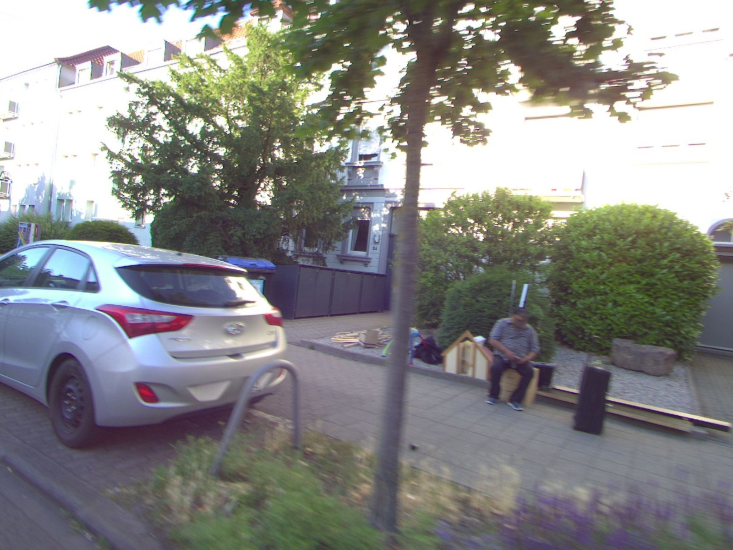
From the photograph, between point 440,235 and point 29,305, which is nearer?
point 29,305

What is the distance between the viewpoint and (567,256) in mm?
9986

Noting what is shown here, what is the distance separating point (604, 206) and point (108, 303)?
10491 mm

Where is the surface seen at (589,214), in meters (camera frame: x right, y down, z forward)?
(5.18, -1.35, 10.32)

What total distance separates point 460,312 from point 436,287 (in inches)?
66.7

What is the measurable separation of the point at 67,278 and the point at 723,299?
13.6m

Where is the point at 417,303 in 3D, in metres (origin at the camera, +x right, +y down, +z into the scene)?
(0.28, 0.15, 2.44)

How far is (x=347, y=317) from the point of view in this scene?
13.5 metres

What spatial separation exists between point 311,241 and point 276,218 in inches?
91.2

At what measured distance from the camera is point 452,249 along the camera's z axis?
9343 mm

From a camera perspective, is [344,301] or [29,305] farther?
[344,301]

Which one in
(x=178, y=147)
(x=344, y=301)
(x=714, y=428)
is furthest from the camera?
(x=344, y=301)

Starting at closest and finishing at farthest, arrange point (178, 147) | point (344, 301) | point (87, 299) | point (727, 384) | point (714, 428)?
point (87, 299) < point (714, 428) < point (727, 384) < point (178, 147) < point (344, 301)

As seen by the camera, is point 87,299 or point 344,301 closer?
point 87,299

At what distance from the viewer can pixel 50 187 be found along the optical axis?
100ft

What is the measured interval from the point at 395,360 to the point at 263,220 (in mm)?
5507

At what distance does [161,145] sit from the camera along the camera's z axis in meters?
11.8

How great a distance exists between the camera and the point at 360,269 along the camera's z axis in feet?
55.2

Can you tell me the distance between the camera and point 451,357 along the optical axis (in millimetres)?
6908

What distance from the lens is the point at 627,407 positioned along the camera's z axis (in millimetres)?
5596

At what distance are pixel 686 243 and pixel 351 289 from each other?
8509mm

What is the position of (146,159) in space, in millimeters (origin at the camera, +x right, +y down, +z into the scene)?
(-6523, -3293, 13849)

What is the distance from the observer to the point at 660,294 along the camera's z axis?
864cm
